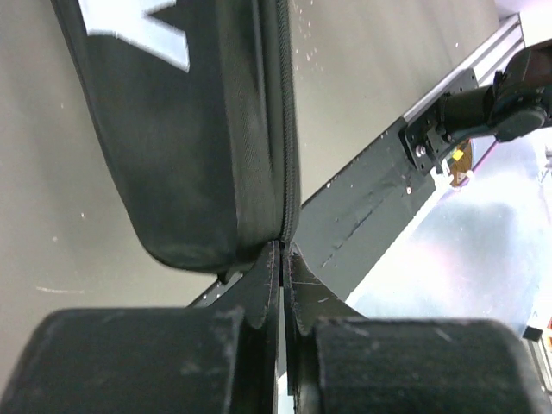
Q1. Give me the range from the camera to the surface at [355, 288]. Answer in mm. Number only.
A1. 373

Q2. In three-dimensional space, how far apart are the surface at [190, 253] and the surface at [365, 260]? Answer in mm. Number only.
A2. 257

Q3. The surface at [342, 113] further away than the surface at [404, 269]?
A3. Nope

